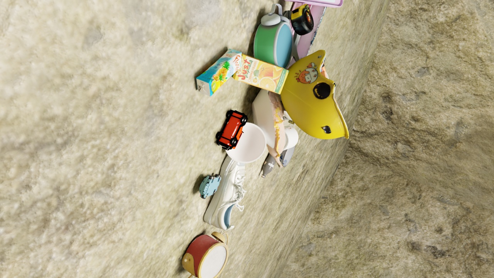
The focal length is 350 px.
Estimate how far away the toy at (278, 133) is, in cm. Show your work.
Opposite edges: (277, 94), (276, 162)
True span ≈ 20.4 cm
Span in pixels = √((277 − 276)² + (162 − 94)²) = 68 px
Depth = focal length × true span ÷ span in pixels = 350 × 20.4 ÷ 68 = 105.0 cm
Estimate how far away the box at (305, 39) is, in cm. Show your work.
Opposite edges: (292, 2), (288, 66)
True span ≈ 18.5 cm
Span in pixels = √((292 − 288)² + (66 − 2)²) = 64 px
Depth = focal length × true span ÷ span in pixels = 350 × 18.5 ÷ 64 = 101.2 cm
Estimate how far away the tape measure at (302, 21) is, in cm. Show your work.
Opposite edges: (298, 7), (306, 34)
True span ≈ 7.2 cm
Span in pixels = √((306 − 298)² + (34 − 7)²) = 28 px
Depth = focal length × true span ÷ span in pixels = 350 × 7.2 ÷ 28 = 90.0 cm
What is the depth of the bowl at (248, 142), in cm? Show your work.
Opposite edges: (260, 128), (236, 161)
True span ≈ 11.0 cm
Span in pixels = √((260 − 236)² + (161 − 128)²) = 41 px
Depth = focal length × true span ÷ span in pixels = 350 × 11.0 ÷ 41 = 93.9 cm
